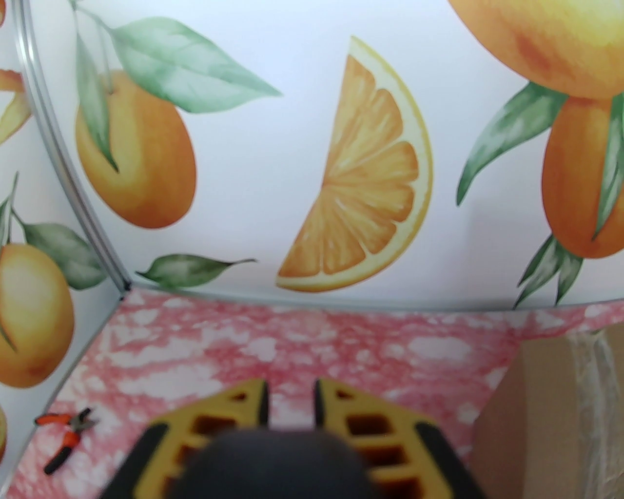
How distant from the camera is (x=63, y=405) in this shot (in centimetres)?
37.2

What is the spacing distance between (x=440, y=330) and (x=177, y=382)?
1.225 ft

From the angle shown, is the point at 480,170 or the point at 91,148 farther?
the point at 91,148

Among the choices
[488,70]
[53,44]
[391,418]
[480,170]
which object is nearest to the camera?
[391,418]

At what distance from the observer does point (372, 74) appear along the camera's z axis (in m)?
0.290

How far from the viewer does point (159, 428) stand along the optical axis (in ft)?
0.198

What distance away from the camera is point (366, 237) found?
0.407 meters

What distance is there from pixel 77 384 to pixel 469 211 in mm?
648

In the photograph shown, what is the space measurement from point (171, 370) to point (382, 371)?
11.71 inches

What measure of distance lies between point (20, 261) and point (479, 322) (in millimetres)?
760

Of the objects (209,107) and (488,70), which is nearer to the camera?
(488,70)

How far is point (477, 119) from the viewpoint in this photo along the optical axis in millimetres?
277

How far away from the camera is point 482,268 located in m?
0.376

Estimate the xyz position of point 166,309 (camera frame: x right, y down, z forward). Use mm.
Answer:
(-225, 133, 539)

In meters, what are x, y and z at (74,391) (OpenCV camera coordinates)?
(-0.371, 0.267, 0.400)

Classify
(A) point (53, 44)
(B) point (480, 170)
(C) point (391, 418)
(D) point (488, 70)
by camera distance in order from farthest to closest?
(A) point (53, 44), (B) point (480, 170), (D) point (488, 70), (C) point (391, 418)

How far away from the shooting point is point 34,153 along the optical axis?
0.439 metres

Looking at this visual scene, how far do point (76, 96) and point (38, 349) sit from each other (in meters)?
0.472

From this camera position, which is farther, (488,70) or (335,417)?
(488,70)

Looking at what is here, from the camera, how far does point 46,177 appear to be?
1.549 feet

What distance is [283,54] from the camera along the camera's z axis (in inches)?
11.91

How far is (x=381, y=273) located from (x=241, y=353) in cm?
22.6

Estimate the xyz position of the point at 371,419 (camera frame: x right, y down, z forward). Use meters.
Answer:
(0.020, 0.046, 0.069)
